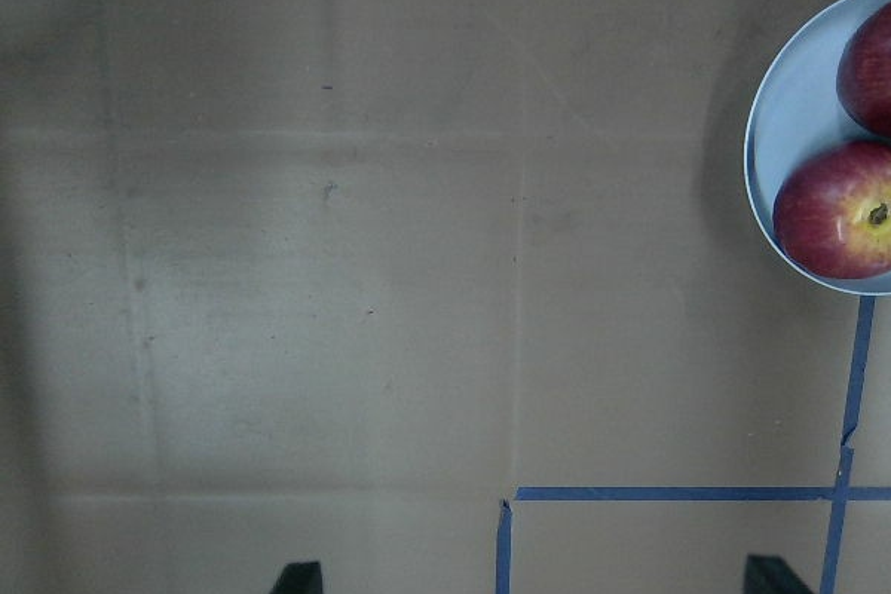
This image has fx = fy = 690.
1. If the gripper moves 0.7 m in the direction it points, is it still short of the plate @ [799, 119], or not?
nope
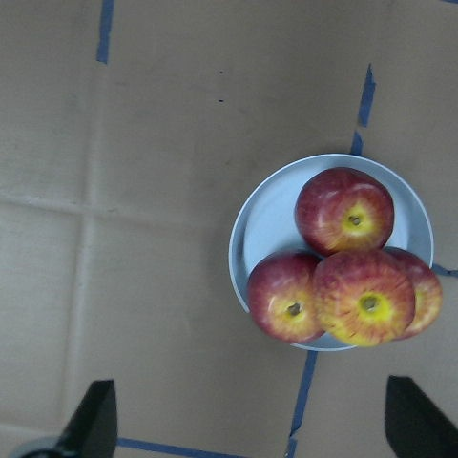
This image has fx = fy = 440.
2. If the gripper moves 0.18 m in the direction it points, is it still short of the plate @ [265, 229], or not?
yep
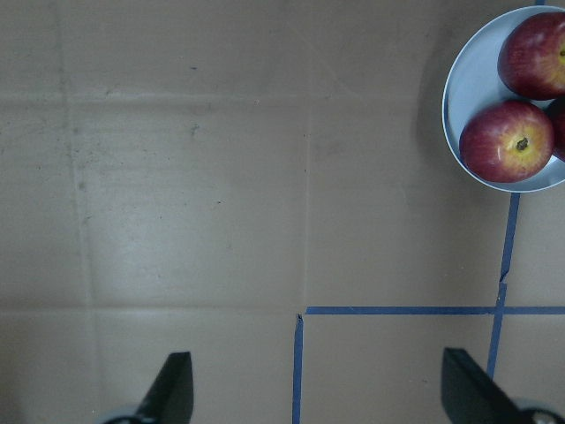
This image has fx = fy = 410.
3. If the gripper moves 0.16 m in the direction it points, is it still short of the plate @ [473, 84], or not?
yep
